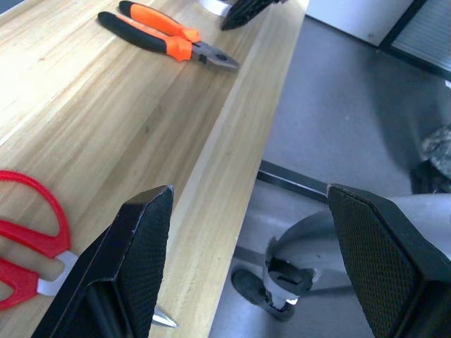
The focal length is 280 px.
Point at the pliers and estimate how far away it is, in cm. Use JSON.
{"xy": [182, 44], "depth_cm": 28.6}
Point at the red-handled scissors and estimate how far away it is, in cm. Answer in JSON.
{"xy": [25, 282], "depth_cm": 16.1}
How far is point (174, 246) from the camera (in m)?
0.197
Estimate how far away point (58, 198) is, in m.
0.192
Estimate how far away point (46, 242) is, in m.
0.173
